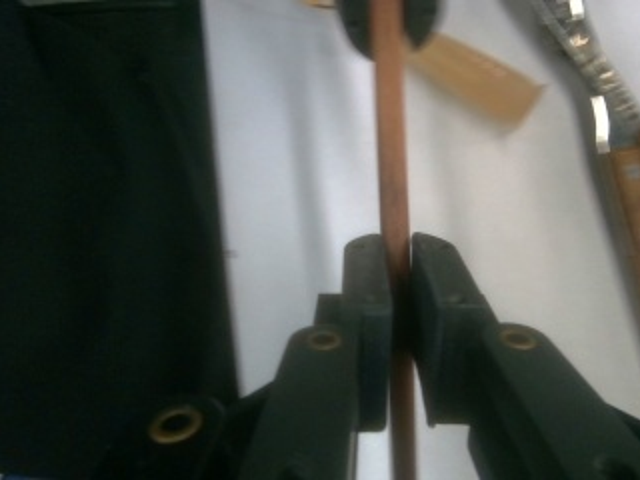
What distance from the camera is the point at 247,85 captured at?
17.8 centimetres

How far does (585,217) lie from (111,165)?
203mm

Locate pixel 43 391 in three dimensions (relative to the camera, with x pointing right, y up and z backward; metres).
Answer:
(-0.099, -0.054, -0.164)

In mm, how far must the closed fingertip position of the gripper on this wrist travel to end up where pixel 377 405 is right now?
45

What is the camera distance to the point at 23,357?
164mm

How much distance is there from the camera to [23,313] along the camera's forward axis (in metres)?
0.166

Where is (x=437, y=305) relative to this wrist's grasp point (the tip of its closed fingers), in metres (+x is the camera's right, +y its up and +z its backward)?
(0.001, -0.004, 0.041)

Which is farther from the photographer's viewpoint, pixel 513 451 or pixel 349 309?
pixel 349 309

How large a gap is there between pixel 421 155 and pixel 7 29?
0.174 meters

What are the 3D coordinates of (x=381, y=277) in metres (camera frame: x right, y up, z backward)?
(0.012, -0.007, -0.081)

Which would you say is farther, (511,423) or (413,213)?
(413,213)

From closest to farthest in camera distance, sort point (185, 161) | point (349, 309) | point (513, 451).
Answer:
point (513, 451) → point (349, 309) → point (185, 161)

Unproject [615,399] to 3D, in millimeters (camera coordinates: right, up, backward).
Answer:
(108, -58, -150)

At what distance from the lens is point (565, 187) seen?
16.7 cm

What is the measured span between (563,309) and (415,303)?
102mm

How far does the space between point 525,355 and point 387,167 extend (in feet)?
0.141

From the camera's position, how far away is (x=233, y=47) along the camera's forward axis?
7.13 inches

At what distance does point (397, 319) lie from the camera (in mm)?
90

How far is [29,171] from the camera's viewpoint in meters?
0.175

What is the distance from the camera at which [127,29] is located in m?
0.290

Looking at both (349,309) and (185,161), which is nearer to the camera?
(349,309)

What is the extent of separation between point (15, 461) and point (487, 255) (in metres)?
0.183

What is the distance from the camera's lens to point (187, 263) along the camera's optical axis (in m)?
0.188

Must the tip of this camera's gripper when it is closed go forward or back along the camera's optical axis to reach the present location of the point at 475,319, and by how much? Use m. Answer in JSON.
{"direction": "back", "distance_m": 0.042}

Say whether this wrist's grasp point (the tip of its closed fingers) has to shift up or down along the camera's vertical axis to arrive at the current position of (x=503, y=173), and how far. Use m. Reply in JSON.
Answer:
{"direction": "up", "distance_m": 0.033}

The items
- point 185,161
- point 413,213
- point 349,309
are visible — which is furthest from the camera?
point 185,161
